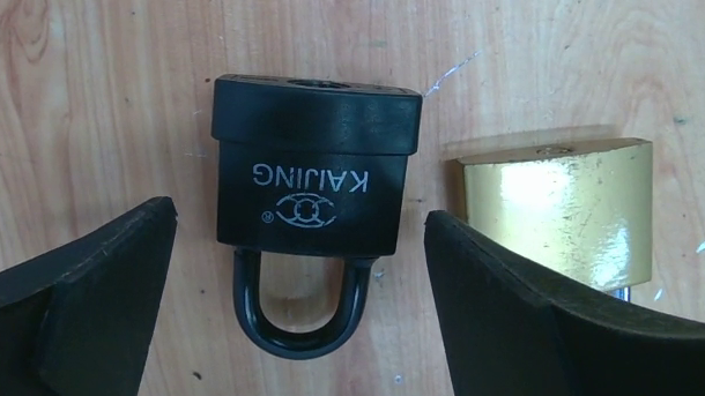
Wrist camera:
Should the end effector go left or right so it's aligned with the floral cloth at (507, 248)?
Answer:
Not found.
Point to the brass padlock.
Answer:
(554, 206)
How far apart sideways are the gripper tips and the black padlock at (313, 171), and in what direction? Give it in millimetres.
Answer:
Right 4 millimetres.
